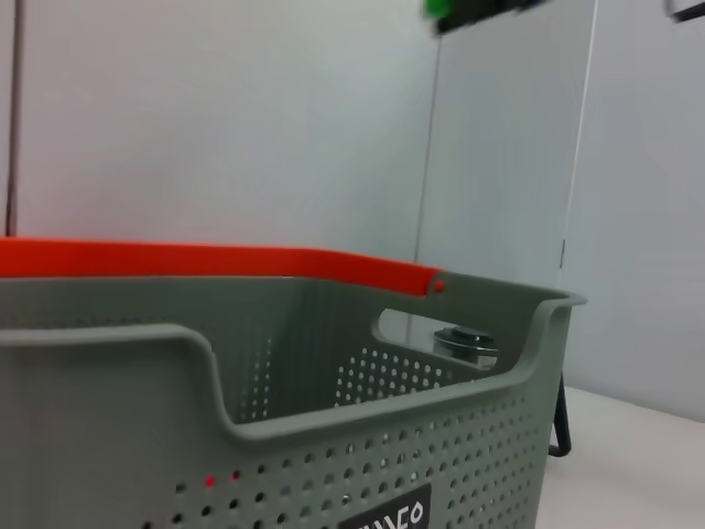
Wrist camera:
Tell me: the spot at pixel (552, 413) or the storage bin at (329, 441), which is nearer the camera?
storage bin at (329, 441)
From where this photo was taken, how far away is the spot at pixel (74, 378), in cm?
18.1
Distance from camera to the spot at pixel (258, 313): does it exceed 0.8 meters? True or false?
false
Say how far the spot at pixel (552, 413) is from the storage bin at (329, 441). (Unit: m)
0.185
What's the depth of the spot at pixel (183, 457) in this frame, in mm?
209
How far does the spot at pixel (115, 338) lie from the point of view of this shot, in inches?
7.2
